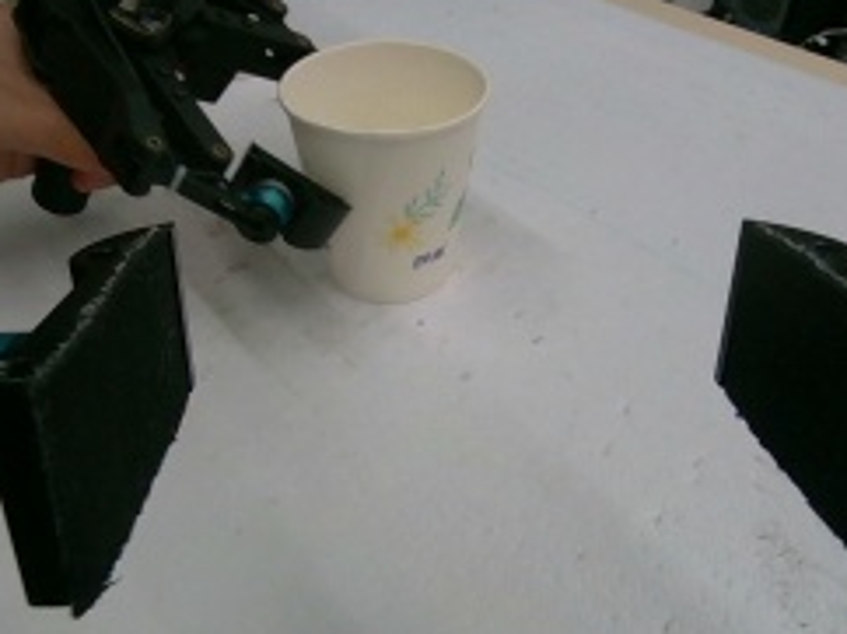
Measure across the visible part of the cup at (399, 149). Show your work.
Actual size ≈ 9.6 cm
Edge pixels: (369, 44), (440, 286)
Size in pixels = √((440 - 369)² + (286 - 44)²) = 252 px
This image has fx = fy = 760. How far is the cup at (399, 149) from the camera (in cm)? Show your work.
Distance from the camera = focal length · actual size / size in pixels = 760 · 9.6 / 252 = 29.0 cm
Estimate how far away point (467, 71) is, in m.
0.273
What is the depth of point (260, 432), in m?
0.256
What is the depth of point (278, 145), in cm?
38.8
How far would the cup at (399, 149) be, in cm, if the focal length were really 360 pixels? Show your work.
Distance from the camera = focal length · actual size / size in pixels = 360 · 9.6 / 252 = 13.7 cm
